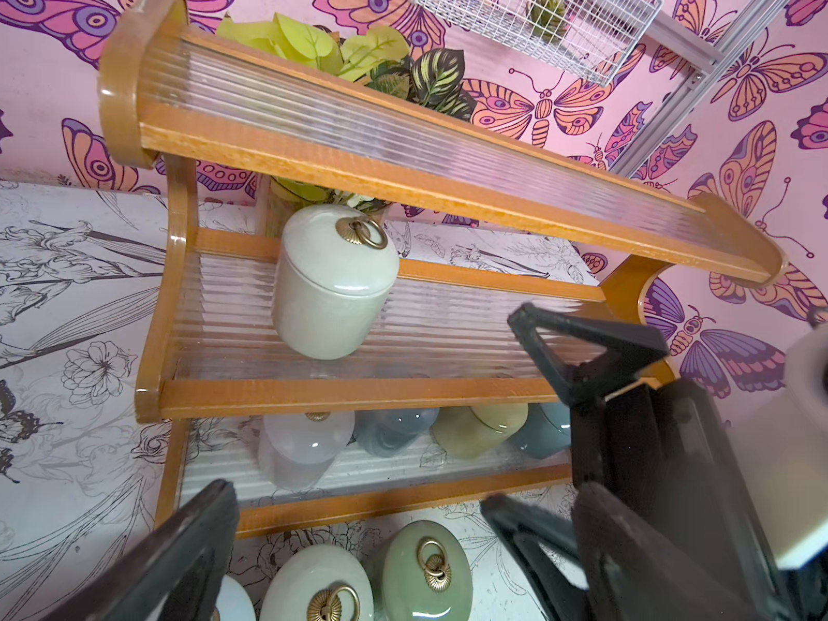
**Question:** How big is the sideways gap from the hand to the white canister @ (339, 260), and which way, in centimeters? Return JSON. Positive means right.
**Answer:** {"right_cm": -3.9}

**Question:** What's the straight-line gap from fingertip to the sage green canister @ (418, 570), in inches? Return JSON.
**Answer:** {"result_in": 8.1}

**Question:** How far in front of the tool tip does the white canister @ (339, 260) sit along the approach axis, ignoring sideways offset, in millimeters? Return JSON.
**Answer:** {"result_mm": 125}

